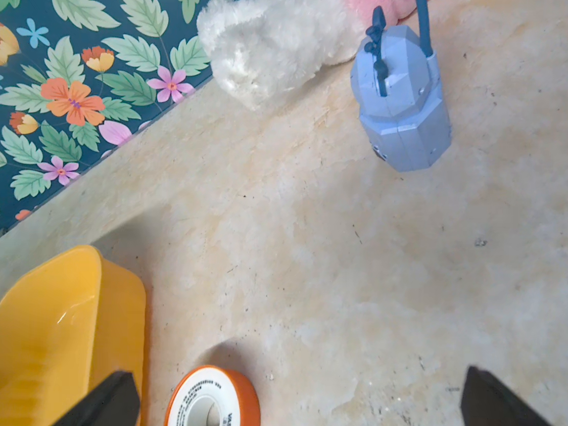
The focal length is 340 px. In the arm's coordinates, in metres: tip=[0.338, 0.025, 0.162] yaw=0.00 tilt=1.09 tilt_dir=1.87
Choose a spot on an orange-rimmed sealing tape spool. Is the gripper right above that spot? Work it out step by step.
Orange-rimmed sealing tape spool: pixel (194, 420)
Spot straight below the gripper: (414, 406)
Gap right in the image ≈ -0.159 m
Gap up in the image ≈ -0.009 m
Image right, in the arm's axes = (cos(yaw), sin(yaw)) = (cos(0.00), sin(0.00)) = (1.000, 0.000)
Image up, in the arm's axes = (-sin(yaw), cos(yaw)) = (0.000, 1.000)
Move = gap right * image right + gap up * image up = -0.159 * (1.000, 0.000) + (-0.009) * (0.000, 1.000) = (-0.159, -0.009) m
Goal = tip + move = (0.338, 0.025) + (-0.159, -0.009) = (0.179, 0.016) m
Distance to move = sqrt((-0.159)^2 + (-0.009)^2) = 0.159 m
Lined up (within 0.02 m)? 0.159 >= 0.02, so no
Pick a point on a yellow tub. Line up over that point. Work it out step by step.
Yellow tub: pixel (65, 333)
Spot straight below the gripper: (414, 406)
Gap right in the image ≈ -0.367 m
Gap up in the image ≈ 0.067 m
Image right, in the arm's axes = (cos(yaw), sin(yaw)) = (cos(0.00), sin(0.00)) = (1.000, 0.000)
Image up, in the arm's axes = (-sin(yaw), cos(yaw)) = (0.000, 1.000)
Move = gap right * image right + gap up * image up = -0.367 * (1.000, 0.000) + 0.067 * (0.000, 1.000) = (-0.367, 0.067) m
Goal = tip + move = (0.338, 0.025) + (-0.367, 0.067) = (-0.029, 0.092) m
Distance to move = sqrt((-0.367)^2 + 0.067^2) = 0.373 m
Lined up already (within 0.02 m)? 0.373 >= 0.02, so no
